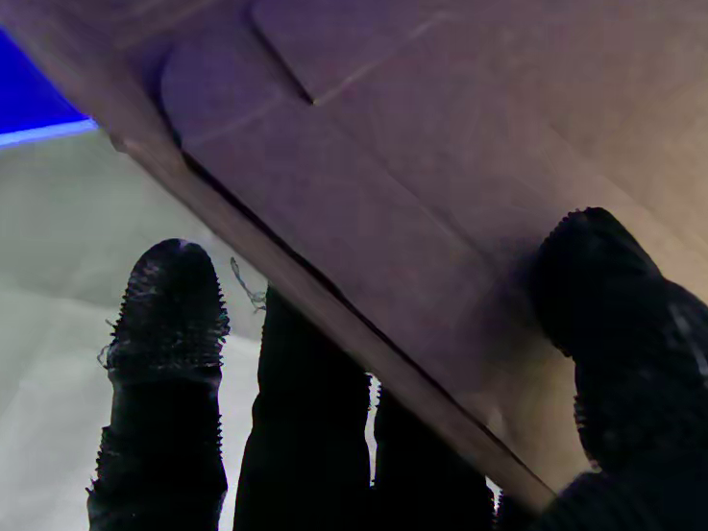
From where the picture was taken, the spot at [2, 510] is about 479 mm away.
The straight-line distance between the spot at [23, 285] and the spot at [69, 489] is 184 mm.
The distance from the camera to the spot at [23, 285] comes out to 480 mm.
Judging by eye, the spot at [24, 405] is 480 mm from the camera.
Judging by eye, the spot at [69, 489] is 495 mm from the camera.
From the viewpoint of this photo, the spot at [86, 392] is 495 mm away.
